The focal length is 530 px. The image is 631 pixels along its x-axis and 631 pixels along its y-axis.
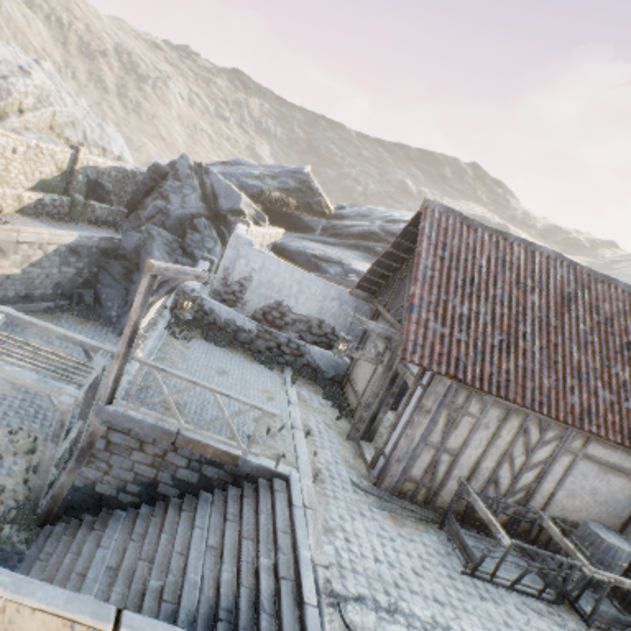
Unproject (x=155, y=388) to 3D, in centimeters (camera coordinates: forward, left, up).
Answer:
(1134, 361, -164)

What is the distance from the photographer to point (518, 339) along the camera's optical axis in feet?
38.8

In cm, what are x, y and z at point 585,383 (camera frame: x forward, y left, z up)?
(1198, -557, -146)

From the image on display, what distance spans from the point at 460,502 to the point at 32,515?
358 inches

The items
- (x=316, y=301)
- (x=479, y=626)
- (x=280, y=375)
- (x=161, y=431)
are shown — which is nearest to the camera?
(x=479, y=626)

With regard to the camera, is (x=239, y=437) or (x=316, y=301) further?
(x=316, y=301)

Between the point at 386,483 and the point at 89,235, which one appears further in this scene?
the point at 89,235

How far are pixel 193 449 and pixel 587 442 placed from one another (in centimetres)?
802

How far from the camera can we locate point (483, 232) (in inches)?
515

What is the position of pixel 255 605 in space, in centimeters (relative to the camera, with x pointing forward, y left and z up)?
(755, 90, -426)

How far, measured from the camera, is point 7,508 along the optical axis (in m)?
10.1

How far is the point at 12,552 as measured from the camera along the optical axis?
945 centimetres

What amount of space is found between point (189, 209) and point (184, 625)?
2005 cm

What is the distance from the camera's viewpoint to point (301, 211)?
1292 inches

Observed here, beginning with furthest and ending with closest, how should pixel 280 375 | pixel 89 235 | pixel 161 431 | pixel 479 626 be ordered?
pixel 89 235, pixel 280 375, pixel 161 431, pixel 479 626

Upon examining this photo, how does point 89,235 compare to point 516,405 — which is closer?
point 516,405

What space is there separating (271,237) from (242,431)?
55.3 feet

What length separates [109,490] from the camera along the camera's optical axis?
403 inches

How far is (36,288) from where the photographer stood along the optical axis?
2009 centimetres

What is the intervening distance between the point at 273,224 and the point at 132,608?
25.4 meters

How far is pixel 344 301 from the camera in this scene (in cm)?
1679

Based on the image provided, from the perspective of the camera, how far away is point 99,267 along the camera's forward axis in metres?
23.2

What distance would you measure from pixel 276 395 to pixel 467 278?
5623mm
